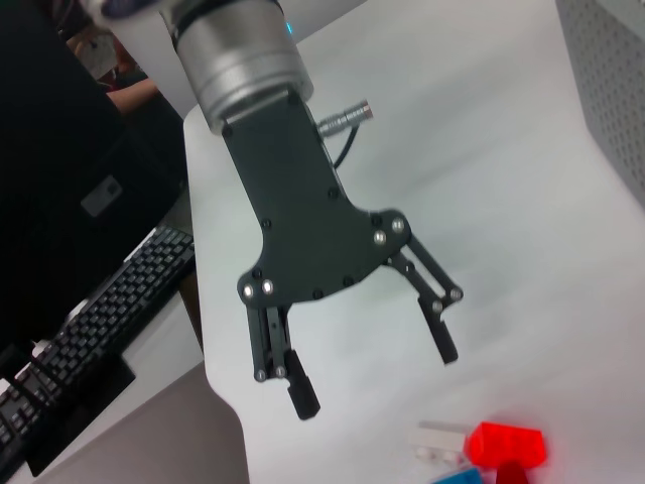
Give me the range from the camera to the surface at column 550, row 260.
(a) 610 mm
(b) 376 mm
(b) 376 mm
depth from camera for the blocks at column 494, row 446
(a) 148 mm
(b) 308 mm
(b) 308 mm
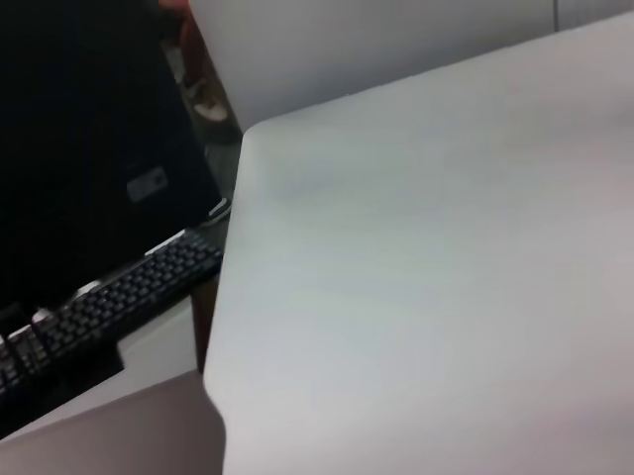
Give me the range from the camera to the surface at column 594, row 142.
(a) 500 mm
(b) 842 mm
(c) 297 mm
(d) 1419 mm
(a) 500 mm
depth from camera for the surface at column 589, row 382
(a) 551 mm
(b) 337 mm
(b) 337 mm
